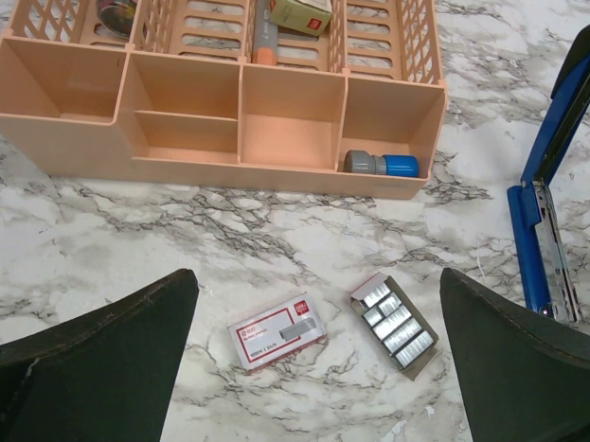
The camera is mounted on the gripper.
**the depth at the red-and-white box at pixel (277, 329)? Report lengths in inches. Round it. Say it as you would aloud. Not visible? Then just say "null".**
thirteen inches

